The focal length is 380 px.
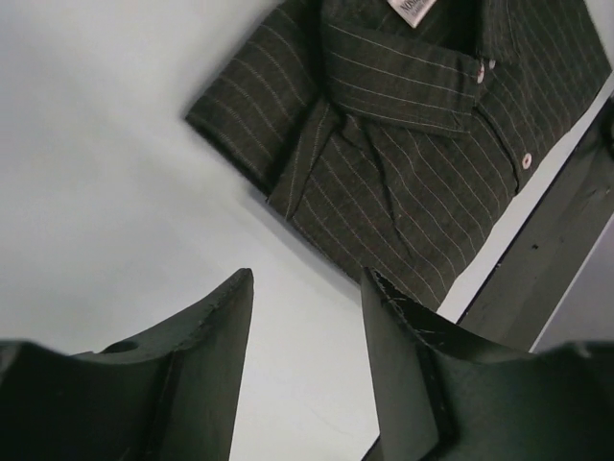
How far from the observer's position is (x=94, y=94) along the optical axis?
0.17 metres

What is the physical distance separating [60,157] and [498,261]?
34.8cm

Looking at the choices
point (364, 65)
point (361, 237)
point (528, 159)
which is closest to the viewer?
point (364, 65)

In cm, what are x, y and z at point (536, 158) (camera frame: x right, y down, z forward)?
(17.3, -5.4, 28.5)

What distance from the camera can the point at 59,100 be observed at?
0.17m

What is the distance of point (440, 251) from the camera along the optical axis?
0.26m

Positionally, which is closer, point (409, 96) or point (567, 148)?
point (409, 96)

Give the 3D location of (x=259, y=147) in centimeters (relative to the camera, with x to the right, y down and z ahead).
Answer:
(-2.6, -4.5, 20.3)

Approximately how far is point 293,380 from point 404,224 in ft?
0.42

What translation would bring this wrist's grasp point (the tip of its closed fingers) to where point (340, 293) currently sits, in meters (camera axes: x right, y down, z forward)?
(0.023, 0.025, 0.111)

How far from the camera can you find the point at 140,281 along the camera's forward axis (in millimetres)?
194

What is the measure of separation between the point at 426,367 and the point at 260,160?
0.519 feet

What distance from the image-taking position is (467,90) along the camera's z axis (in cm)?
23.3

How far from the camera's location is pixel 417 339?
0.08 metres

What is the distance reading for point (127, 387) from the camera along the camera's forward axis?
50 millimetres

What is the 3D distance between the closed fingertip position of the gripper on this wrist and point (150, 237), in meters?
0.09

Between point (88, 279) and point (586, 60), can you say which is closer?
point (88, 279)

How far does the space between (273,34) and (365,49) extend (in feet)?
0.16

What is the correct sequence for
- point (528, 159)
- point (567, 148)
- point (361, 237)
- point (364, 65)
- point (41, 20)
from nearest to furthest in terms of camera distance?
point (41, 20) → point (364, 65) → point (361, 237) → point (528, 159) → point (567, 148)

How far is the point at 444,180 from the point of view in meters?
0.25

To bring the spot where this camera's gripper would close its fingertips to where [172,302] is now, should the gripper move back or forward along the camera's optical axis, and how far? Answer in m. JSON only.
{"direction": "forward", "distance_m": 0.054}

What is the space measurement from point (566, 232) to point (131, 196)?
41.7 cm

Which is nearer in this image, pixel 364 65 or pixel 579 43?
pixel 364 65

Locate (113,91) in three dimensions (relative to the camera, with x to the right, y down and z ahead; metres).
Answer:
(-0.091, -0.064, 0.175)

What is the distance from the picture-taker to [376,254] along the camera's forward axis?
242 mm

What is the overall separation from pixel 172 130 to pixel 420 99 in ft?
0.46

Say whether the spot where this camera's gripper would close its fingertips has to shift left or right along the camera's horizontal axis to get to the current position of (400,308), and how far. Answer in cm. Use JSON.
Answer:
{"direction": "right", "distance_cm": 2.7}
